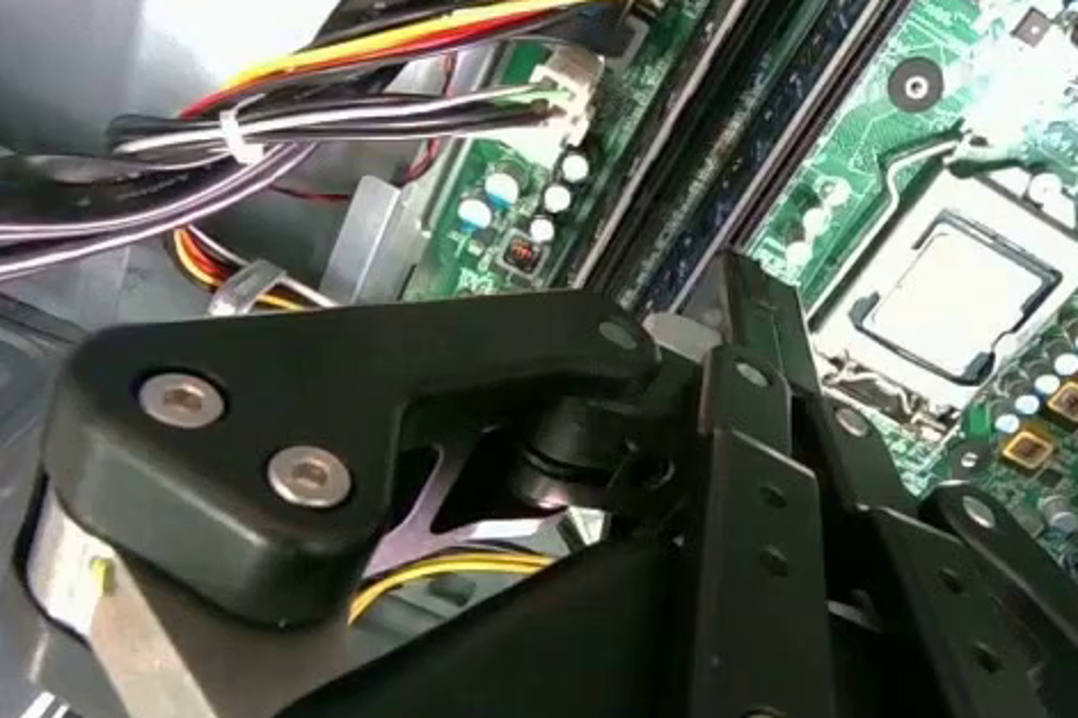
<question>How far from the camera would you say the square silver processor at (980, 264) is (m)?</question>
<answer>0.214 m</answer>
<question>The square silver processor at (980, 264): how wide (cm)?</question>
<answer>5.5 cm</answer>
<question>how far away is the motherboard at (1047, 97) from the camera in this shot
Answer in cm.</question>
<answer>19.7 cm</answer>
